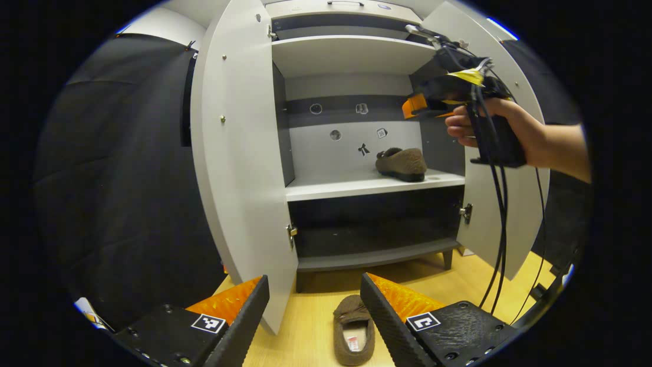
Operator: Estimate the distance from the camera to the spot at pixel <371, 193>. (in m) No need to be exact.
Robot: approximately 0.41 meters
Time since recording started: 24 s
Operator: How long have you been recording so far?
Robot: 24 seconds.
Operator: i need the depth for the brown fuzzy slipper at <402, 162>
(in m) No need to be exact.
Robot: approximately 0.43 meters
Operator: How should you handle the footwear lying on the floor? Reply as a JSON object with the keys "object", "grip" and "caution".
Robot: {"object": "brown shoe on the floor", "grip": "close the fingers gently on both sides of the shoe", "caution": "avoid squeezing hard enough to crush the soft upper"}
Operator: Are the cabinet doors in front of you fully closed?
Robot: No, the cabinet doors are open.
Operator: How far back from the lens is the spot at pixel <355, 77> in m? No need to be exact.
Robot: approximately 0.61 meters
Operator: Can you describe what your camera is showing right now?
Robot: I see an open cabinet with a brown shoe on its shelf, another brown shoe on the floor between my gripper fingers, and a person's hand holding a black and orange handheld device on the right.
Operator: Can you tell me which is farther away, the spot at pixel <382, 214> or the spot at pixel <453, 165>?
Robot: the spot at pixel <382, 214>
